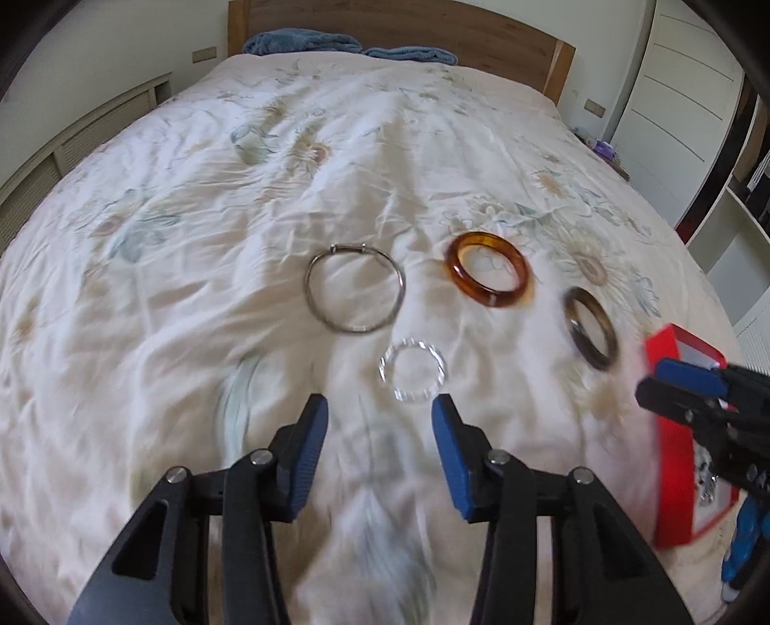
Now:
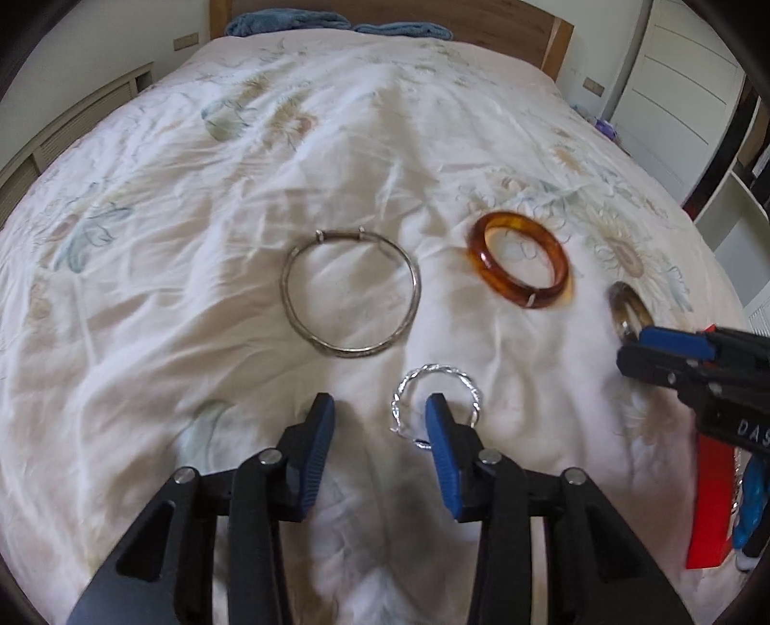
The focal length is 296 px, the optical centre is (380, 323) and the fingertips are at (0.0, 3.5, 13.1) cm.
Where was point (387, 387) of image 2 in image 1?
[377, 356]
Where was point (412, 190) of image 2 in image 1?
[404, 215]
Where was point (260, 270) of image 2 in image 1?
[291, 270]
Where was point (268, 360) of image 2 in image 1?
[294, 330]
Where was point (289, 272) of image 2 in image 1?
[310, 273]
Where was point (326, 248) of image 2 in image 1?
[337, 257]
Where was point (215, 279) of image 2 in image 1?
[259, 273]
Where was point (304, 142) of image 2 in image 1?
[320, 170]
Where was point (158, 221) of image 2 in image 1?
[204, 229]
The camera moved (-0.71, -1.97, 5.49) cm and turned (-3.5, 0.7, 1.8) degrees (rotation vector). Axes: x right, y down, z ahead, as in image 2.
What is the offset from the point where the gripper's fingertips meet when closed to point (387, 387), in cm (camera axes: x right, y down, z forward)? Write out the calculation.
Same point in image 1: (377, 356)
Lens distortion: small
Without the rotation = (377, 356) rotated by (3.5, -0.7, -1.8) degrees = (374, 338)
Parallax in y = 338 − 387 = -49 px
Pixels from centre = 338 − 323 = 15 px
Depth = (focal length × move down − pixels from centre × move ahead) / parallax = (296 × (-1.97) − 15 × 5.49) / (-49) = (-583.12 − 82.35) / (-49) = -665.47 / (-49) = 13.6 cm
Right of the camera = (x − centre x) × depth / focal length = (387 − 380) × 13.6 / 296 = 0.3 cm
Down from the camera = (y − centre y) × depth / focal length = (387 − 323) × 13.6 / 296 = 2.9 cm
From the fingertips = (right, down, depth) − fingertips = (0.3, 2.9, 13.6) − (0.0, 3.5, 13.1) = (0.3, -0.6, 0.5) cm
Would the fingertips close on that exact spot? maybe
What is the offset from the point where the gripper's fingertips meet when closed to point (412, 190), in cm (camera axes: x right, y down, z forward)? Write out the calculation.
Same point in image 1: (404, 215)
Lens distortion: too large to triangulate
Estimated depth ≈ 18.5 cm
Right of the camera ≈ 2.1 cm
Down from the camera ≈ -9.0 cm
From the fingertips = (right, down, depth) − fingertips = (2.1, -9.0, 18.5) − (0.0, 3.5, 13.1) = (2.1, -12.5, 5.4) cm
Would the fingertips close on that exact spot? no
